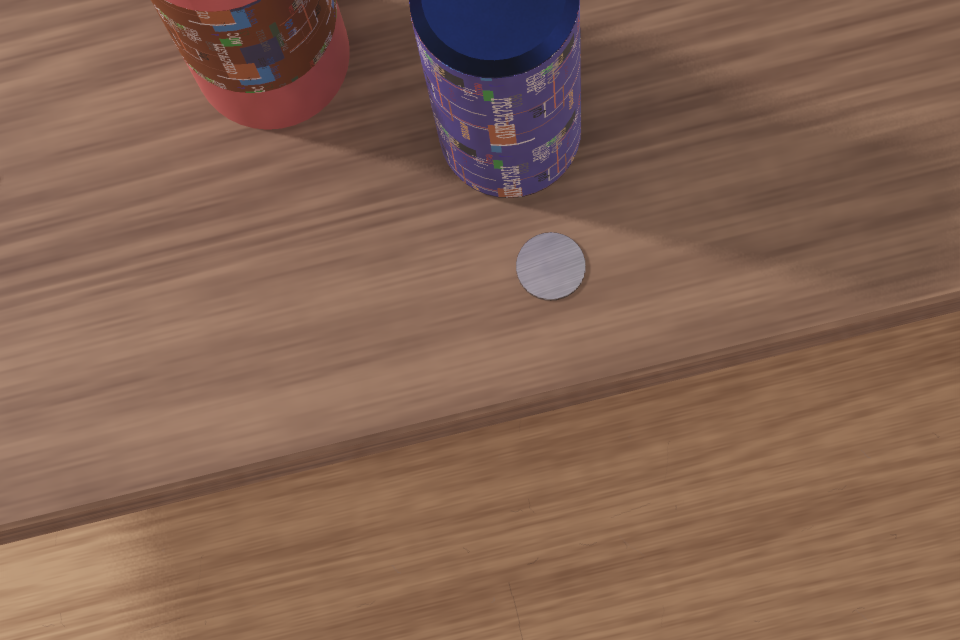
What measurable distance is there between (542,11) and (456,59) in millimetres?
30

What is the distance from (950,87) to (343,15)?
9.08 inches

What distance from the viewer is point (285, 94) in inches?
27.61

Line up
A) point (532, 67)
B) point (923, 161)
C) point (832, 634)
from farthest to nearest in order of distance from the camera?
point (832, 634) → point (923, 161) → point (532, 67)

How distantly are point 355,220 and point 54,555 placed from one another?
0.741 metres

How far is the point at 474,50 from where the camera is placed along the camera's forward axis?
592 mm

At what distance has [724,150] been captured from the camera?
721mm

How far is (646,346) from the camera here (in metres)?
0.705

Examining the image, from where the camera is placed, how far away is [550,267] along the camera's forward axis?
0.712 meters

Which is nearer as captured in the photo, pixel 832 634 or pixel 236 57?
pixel 236 57

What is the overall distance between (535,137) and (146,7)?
0.182 m

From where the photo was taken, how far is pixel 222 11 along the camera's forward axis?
62.1 cm

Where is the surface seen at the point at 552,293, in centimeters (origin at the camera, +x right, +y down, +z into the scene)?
(2.7, -1.0, 70.9)

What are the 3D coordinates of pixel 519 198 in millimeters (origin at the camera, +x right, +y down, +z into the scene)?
(15, -45, 721)

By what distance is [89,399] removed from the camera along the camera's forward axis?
712 millimetres

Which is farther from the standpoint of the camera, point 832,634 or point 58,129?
point 832,634

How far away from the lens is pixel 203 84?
27.80 inches
